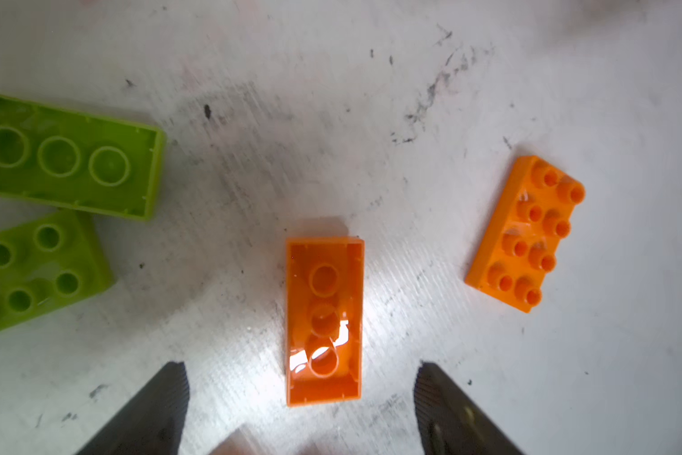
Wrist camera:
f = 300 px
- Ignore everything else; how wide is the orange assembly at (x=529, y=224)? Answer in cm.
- Just about 3.4 cm.
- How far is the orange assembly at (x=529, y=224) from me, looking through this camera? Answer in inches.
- Roughly 5.4 in.
